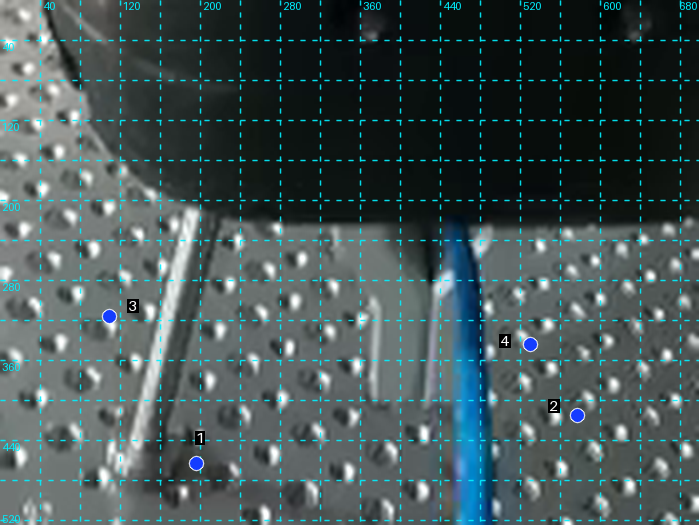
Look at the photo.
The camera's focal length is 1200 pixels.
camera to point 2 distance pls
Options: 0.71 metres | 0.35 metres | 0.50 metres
0.35 metres

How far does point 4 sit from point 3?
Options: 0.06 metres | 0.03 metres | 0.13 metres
0.13 metres

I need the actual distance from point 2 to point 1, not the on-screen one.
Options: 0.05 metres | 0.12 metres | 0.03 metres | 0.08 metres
0.12 metres

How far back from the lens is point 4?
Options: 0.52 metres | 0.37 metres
0.37 metres

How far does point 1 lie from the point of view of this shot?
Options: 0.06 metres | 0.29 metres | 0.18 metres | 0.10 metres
0.29 metres

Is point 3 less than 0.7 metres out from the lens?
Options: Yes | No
Yes

